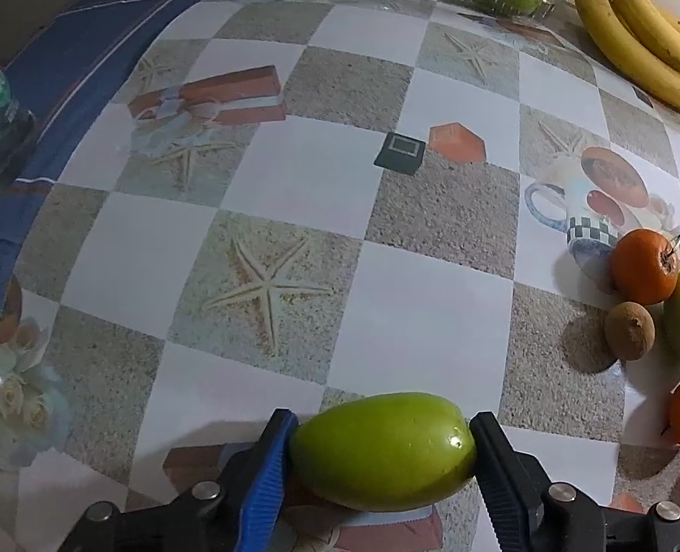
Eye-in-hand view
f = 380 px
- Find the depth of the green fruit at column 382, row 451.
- 9.2 centimetres, roughly.
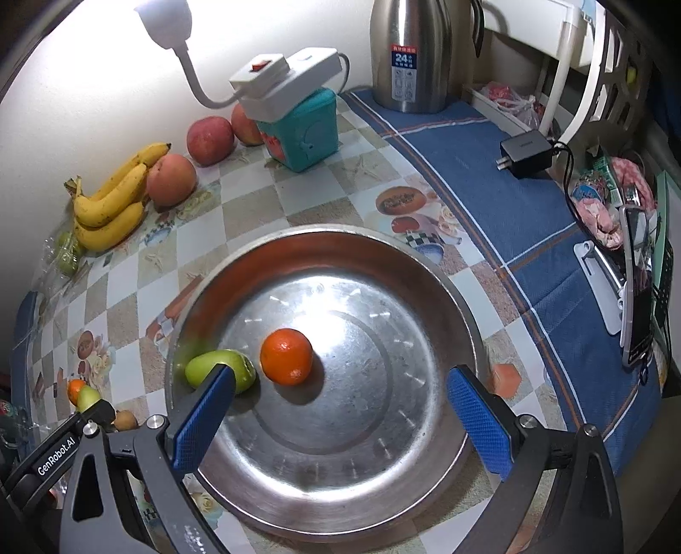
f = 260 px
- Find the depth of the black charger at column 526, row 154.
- 22.4 centimetres, roughly.
